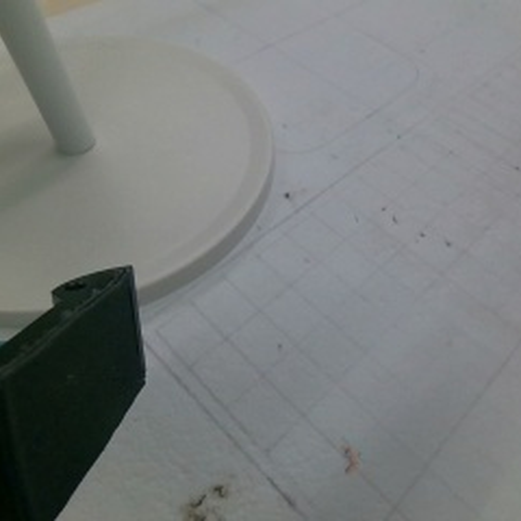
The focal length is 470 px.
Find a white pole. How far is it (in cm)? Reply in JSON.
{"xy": [55, 103], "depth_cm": 22.1}
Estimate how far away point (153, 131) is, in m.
0.260
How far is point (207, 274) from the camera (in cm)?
22.2
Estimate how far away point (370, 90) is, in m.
0.318
